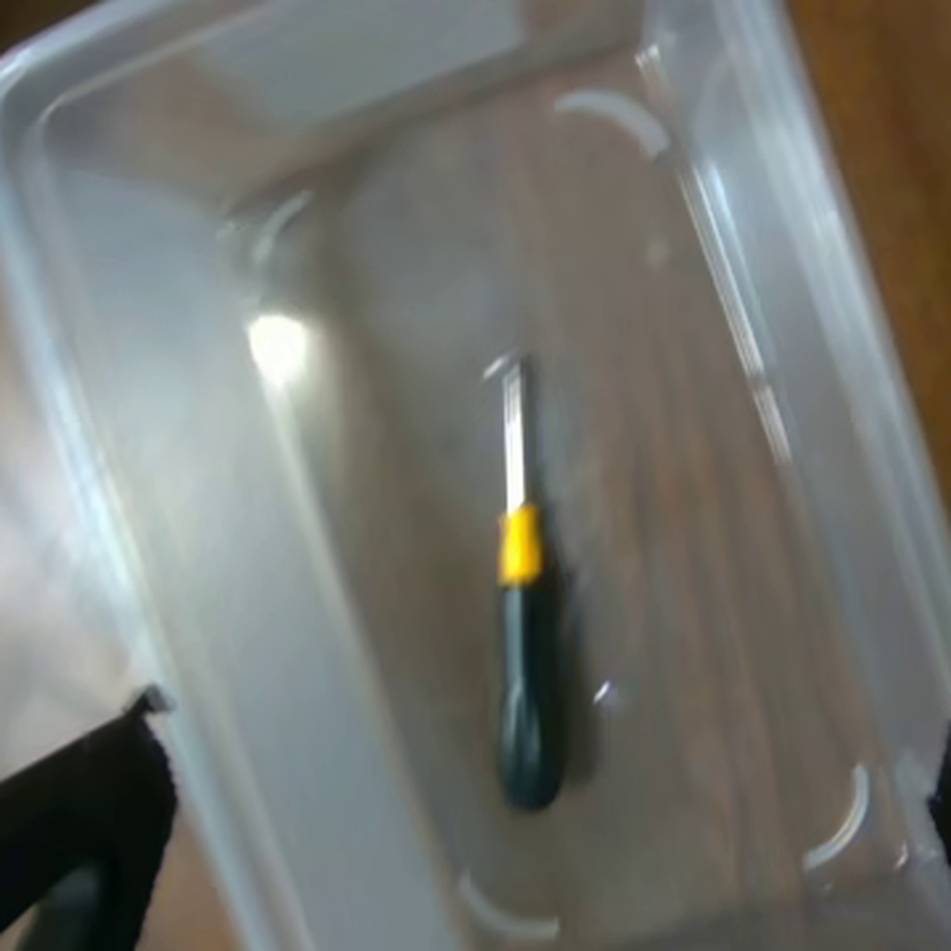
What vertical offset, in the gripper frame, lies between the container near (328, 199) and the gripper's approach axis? up by 3.5 centimetres
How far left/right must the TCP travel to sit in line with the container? left by 7.6 centimetres
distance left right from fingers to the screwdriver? left by 0.5 centimetres
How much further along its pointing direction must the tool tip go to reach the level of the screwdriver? 14.7 centimetres
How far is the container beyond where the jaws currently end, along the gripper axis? 23.0 centimetres
